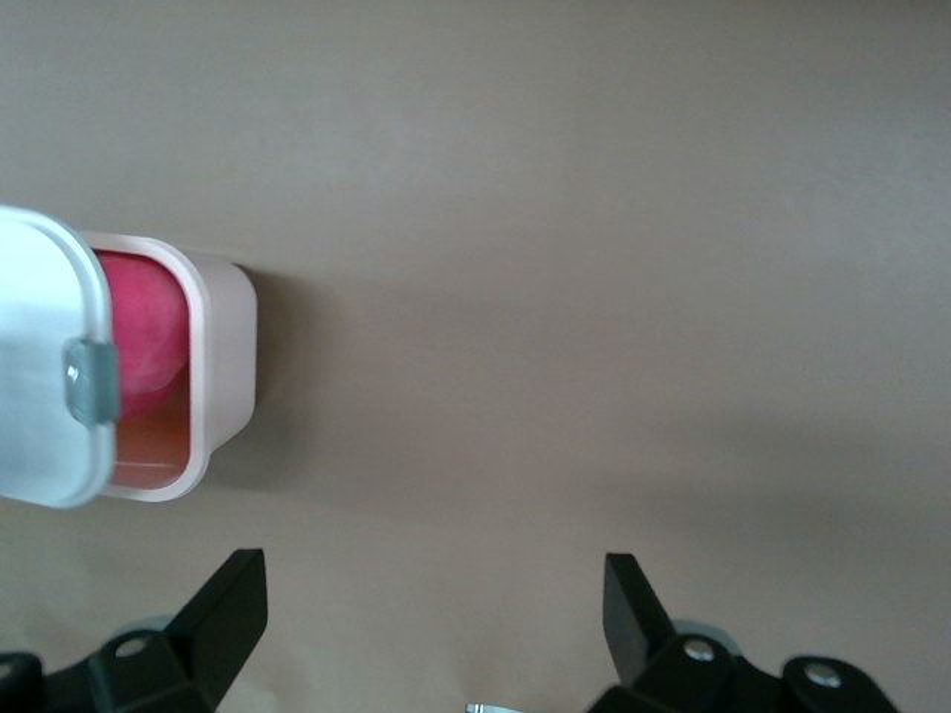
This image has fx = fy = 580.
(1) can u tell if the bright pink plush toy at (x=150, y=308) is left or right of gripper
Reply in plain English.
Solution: For the bright pink plush toy at (x=150, y=308), it's left.
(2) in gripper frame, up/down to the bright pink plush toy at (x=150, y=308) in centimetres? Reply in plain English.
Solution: Nudge it 7 centimetres up.
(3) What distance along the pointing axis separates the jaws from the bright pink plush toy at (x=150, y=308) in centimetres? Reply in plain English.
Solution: The bright pink plush toy at (x=150, y=308): 32 centimetres.
